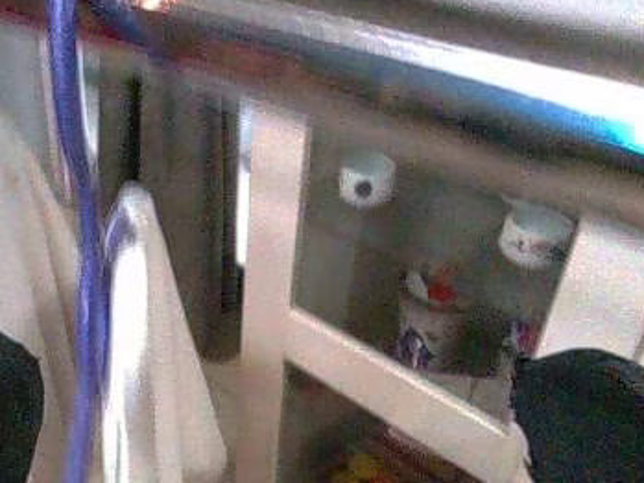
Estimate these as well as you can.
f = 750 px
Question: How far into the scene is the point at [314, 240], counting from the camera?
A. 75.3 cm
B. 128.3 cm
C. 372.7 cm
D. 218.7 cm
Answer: A

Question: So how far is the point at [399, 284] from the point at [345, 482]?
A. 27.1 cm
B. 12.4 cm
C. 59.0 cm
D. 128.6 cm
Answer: A

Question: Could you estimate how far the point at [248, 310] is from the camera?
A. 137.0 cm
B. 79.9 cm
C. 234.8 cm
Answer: B

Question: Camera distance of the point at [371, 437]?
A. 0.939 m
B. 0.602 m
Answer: A

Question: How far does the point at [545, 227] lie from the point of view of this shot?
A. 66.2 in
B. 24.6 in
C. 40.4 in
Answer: B

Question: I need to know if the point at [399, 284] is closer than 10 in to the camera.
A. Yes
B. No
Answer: B

